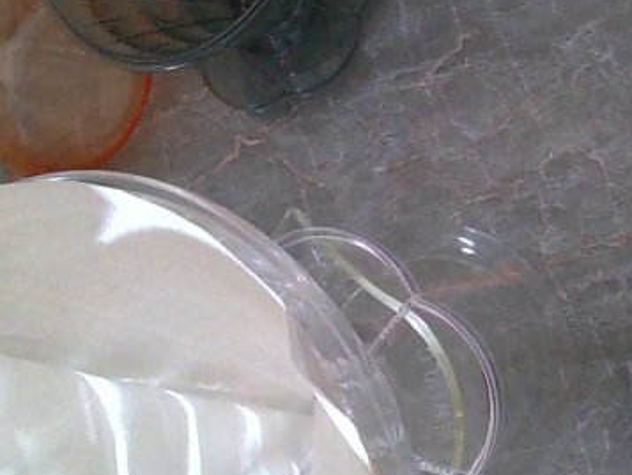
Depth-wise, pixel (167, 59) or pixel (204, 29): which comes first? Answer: pixel (167, 59)
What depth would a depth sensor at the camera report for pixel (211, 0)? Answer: 30.5 cm
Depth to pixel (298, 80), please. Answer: 29.9 cm
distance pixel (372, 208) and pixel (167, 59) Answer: 9.9 cm
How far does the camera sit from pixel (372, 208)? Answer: 28.6 cm
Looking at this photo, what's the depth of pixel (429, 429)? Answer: 27.0 cm
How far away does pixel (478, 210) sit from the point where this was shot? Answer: 26.8 cm
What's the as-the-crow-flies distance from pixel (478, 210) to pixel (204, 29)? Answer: 13.3 cm
